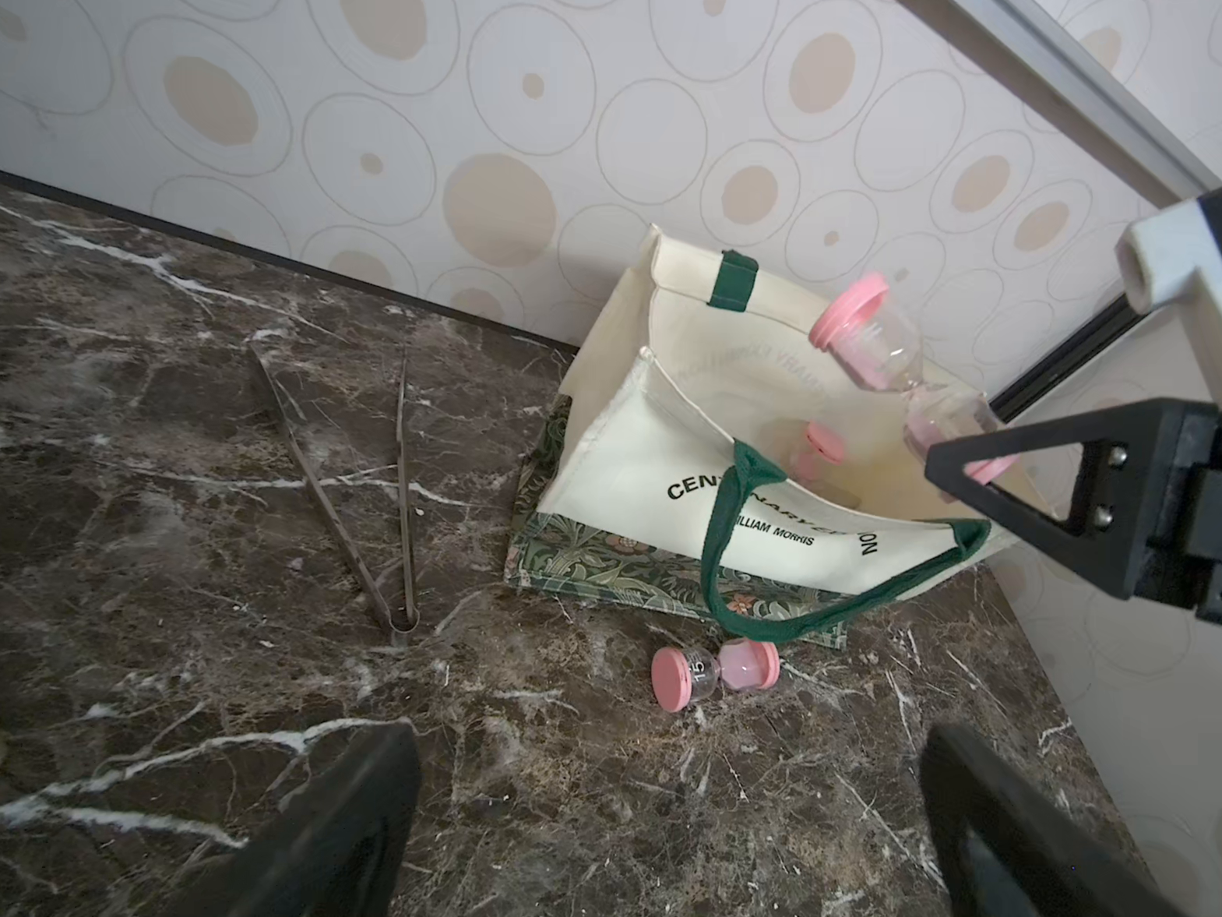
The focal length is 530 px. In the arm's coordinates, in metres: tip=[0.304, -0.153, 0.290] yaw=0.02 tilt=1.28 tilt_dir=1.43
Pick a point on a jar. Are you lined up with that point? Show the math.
Jar: pixel (687, 671)
Where the gripper would land, going straight down: (421, 914)
Offset right in the image ≈ 0.139 m
Offset up in the image ≈ 0.130 m
Image right, in the arm's axes = (cos(yaw), sin(yaw)) = (cos(0.02), sin(0.02)) = (1.000, 0.020)
Image up, in the arm's axes = (-sin(yaw), cos(yaw)) = (-0.020, 1.000)
Move = offset right × image right + offset up × image up = 0.139 × (1.000, 0.020) + 0.130 × (-0.020, 1.000) = (0.136, 0.133) m
Target = tip + move = (0.304, -0.153) + (0.136, 0.133) = (0.440, -0.020) m
Length of the move = √(0.136² + 0.133²) = 0.190 m
Lined up (within 0.02 m)? 0.190 ≥ 0.02, so no
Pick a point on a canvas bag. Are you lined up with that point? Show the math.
Canvas bag: pixel (702, 334)
Where the gripper would land, going straight down: (421, 914)
Offset right in the image ≈ 0.082 m
Offset up in the image ≈ 0.309 m
Image right, in the arm's axes = (cos(yaw), sin(yaw)) = (cos(0.02), sin(0.02)) = (1.000, 0.020)
Image up, in the arm's axes = (-sin(yaw), cos(yaw)) = (-0.020, 1.000)
Move = offset right × image right + offset up × image up = 0.082 × (1.000, 0.020) + 0.309 × (-0.020, 1.000) = (0.076, 0.311) m
Target = tip + move = (0.304, -0.153) + (0.076, 0.311) = (0.380, 0.158) m
Length of the move = √(0.076² + 0.311²) = 0.320 m
Lined up (within 0.02 m)? 0.320 ≥ 0.02, so no
